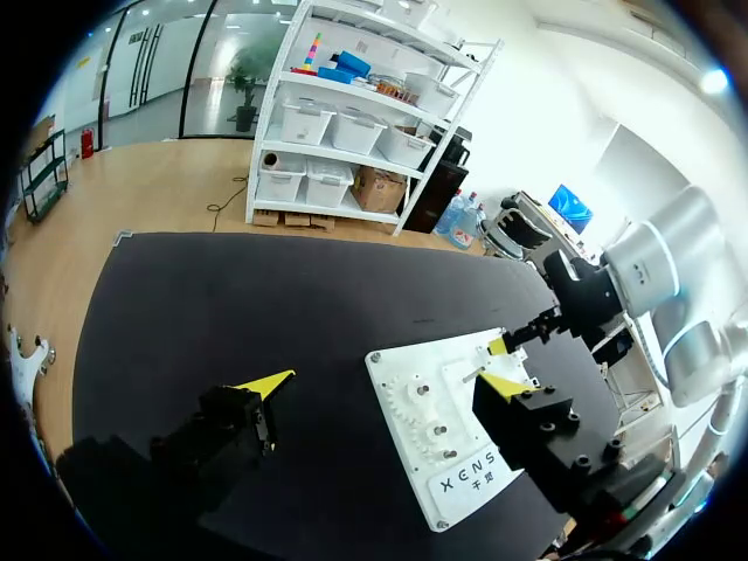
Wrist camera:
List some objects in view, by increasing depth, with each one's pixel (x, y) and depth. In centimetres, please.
- white gear assembly board: [452, 466]; 22.8 cm
- white plastic storage bin: [304, 120]; 100.3 cm
- white plastic storage bin: [435, 97]; 108.9 cm
- white plastic storage bin: [357, 131]; 116.6 cm
- black office chair: [512, 234]; 118.8 cm
- white plastic storage bin: [282, 182]; 123.8 cm
- white plastic storage bin: [397, 146]; 130.3 cm
- cardboard box: [261, 217]; 133.0 cm
- white plastic storage bin: [329, 181]; 133.8 cm
- cardboard box: [291, 219]; 144.3 cm
- cardboard box: [378, 191]; 154.1 cm
- cardboard box: [327, 223]; 154.4 cm
- large plastic water bottle: [456, 205]; 187.5 cm
- large plastic water bottle: [462, 234]; 195.1 cm
- computer monitor: [565, 202]; 237.5 cm

